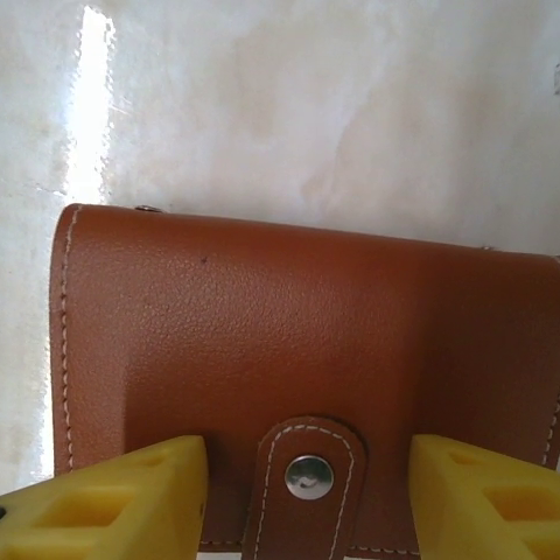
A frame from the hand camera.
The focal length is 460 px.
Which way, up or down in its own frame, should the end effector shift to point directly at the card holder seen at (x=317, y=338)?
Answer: up
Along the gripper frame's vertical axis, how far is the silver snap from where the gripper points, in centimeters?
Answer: down by 0.1 cm
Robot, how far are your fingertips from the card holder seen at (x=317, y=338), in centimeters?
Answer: 2.5 cm
